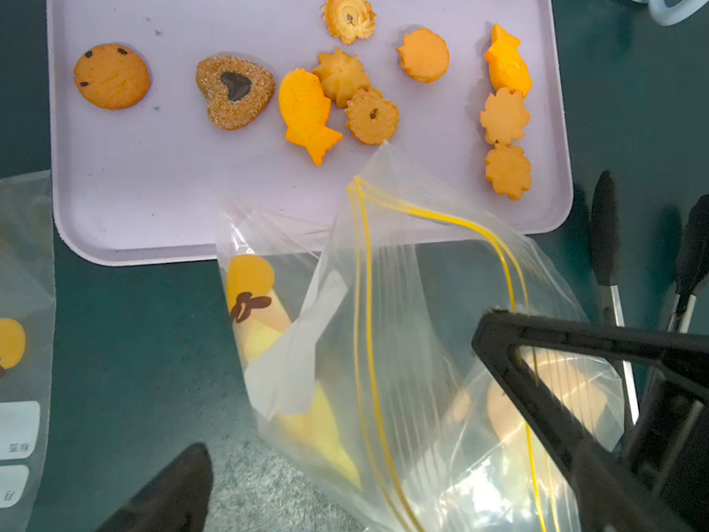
1. If you numbered the chip round and the cookies from left to right, which would get number 1: the cookies or the chip round?
the chip round
2. If this shot were displayed unmirrored, unlike a selfie preview, is the chip round on the right or left of the cookies?
left
3. Looking at a transparency of this image from the side where it reads correctly, is the sugared heart to the right or left?
left
